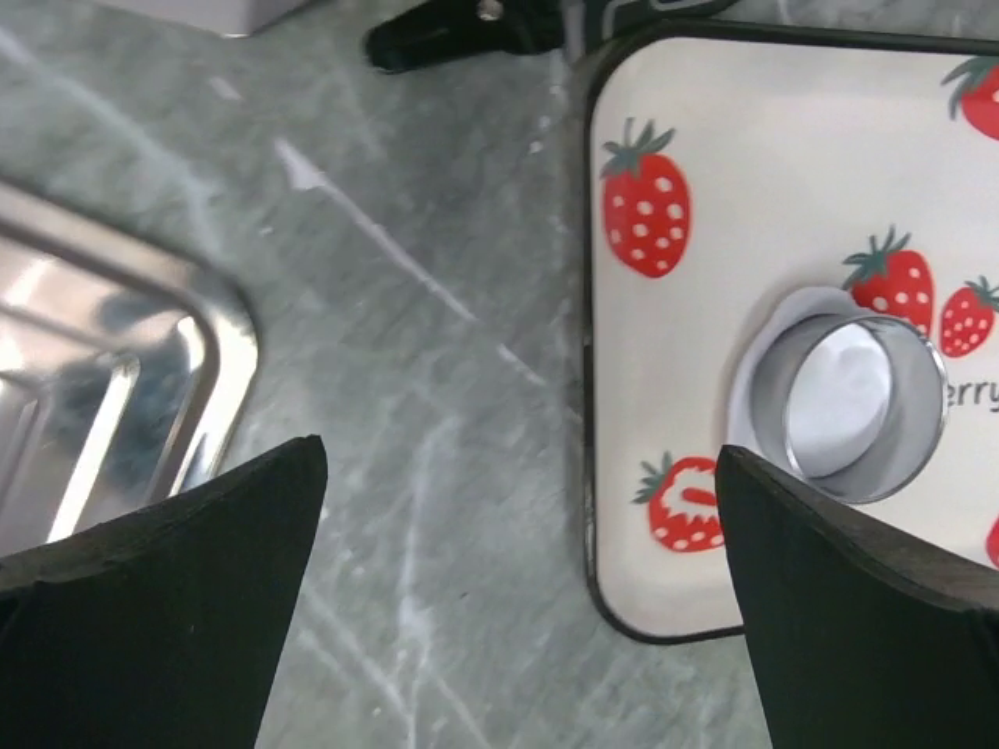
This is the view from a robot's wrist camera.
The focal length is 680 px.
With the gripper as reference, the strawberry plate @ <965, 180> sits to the right.
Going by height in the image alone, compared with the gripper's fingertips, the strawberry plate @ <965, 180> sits higher.
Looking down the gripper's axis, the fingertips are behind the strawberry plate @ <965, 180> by 0.196 m.
